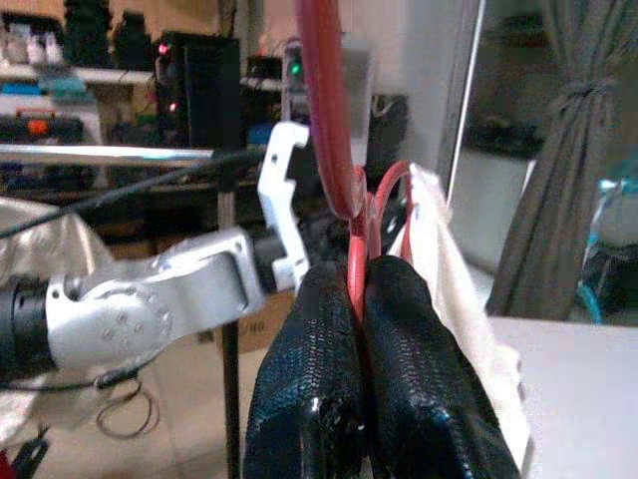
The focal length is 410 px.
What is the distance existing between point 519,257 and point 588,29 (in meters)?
0.65

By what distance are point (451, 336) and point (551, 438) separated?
0.36 metres

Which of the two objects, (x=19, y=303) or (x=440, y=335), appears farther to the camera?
(x=19, y=303)

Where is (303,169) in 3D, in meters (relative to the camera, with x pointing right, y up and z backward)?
(-0.010, 0.041, -0.246)

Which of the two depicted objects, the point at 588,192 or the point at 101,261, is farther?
the point at 588,192

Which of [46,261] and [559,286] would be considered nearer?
[46,261]

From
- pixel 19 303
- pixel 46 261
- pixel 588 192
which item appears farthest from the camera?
pixel 588 192

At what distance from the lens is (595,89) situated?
1.06 meters

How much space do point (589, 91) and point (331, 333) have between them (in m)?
1.31

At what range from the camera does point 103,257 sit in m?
0.76

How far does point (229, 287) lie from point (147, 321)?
53 mm

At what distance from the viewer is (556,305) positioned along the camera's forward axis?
3.732 ft

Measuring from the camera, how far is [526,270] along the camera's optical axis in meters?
1.23

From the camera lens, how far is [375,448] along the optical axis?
6.2 cm

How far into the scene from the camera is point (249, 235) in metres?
0.26

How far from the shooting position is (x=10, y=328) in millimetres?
225

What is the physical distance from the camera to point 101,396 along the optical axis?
73.6 centimetres

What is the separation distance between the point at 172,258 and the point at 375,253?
0.605 feet

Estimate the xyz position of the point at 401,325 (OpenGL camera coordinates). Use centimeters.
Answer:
(1.4, -1.5, -6.7)

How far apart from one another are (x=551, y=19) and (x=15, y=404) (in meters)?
1.52

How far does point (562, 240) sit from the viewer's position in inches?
44.38

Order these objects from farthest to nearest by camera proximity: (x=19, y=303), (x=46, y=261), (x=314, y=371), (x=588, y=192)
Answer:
1. (x=588, y=192)
2. (x=46, y=261)
3. (x=19, y=303)
4. (x=314, y=371)

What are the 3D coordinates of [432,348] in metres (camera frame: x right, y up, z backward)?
(0.018, -0.018, -0.062)
